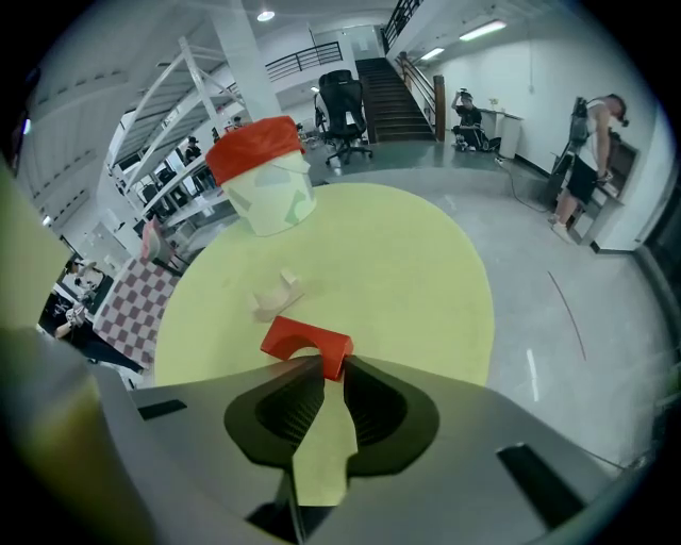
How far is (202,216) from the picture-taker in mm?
2217

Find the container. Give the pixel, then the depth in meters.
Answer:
(264, 176), 0.232 meters

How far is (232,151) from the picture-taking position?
19.2 cm

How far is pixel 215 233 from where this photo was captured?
1.781 m

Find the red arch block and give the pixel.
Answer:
(304, 339)

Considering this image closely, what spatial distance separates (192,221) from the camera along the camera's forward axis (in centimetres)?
212.3

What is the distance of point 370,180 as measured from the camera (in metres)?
1.564

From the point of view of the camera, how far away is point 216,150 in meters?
0.187

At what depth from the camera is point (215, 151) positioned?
0.618 ft
